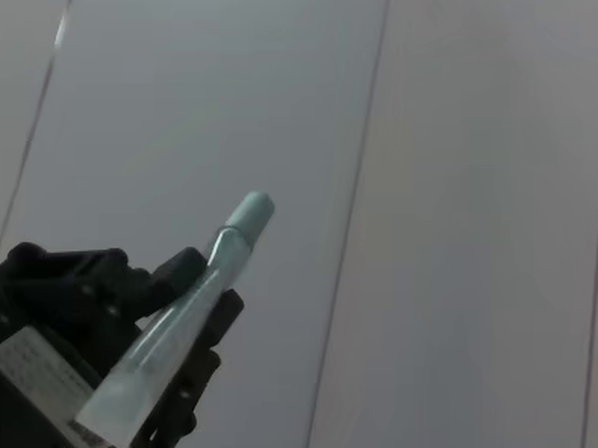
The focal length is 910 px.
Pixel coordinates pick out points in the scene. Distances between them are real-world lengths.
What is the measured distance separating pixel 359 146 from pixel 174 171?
0.233m

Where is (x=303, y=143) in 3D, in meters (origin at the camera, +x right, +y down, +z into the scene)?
(0.005, -0.091, 1.022)

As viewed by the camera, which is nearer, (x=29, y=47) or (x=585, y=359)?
(x=585, y=359)

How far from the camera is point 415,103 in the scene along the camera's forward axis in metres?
0.998

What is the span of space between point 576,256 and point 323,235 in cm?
35.9

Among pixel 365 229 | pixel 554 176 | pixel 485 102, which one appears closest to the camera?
pixel 554 176

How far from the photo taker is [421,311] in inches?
34.26

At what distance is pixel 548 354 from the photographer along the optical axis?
70.8 centimetres

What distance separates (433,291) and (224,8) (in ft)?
1.278

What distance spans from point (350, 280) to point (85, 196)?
29.8 cm

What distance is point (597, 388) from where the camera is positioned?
0.656 m

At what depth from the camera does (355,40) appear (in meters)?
1.081

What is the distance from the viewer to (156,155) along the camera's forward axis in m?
0.934

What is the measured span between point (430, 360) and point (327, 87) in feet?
1.203

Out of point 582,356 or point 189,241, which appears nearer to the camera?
point 582,356

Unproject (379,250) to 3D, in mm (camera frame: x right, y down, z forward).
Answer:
(85, 28, 968)

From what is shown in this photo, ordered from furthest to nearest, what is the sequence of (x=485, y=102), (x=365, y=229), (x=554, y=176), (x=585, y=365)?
(x=365, y=229) > (x=485, y=102) > (x=554, y=176) > (x=585, y=365)

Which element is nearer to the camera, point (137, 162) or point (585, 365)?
point (585, 365)

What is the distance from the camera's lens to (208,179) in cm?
95.9

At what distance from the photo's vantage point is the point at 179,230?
0.935 meters

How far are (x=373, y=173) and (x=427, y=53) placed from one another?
14.7 centimetres

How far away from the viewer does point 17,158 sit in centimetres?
86.8

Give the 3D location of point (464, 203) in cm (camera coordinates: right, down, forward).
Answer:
(15.7, -1.9, 86.4)
